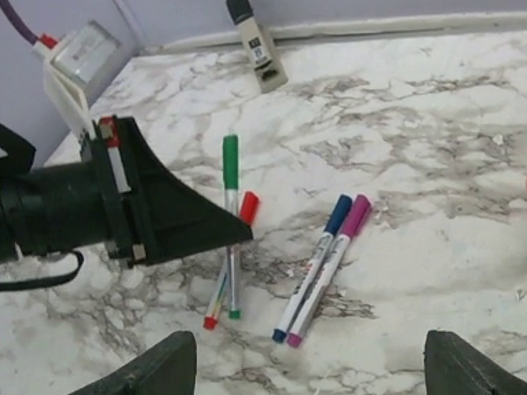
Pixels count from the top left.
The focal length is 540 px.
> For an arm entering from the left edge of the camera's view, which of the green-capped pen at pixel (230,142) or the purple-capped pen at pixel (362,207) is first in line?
The green-capped pen.
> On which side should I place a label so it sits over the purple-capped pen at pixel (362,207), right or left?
Right.
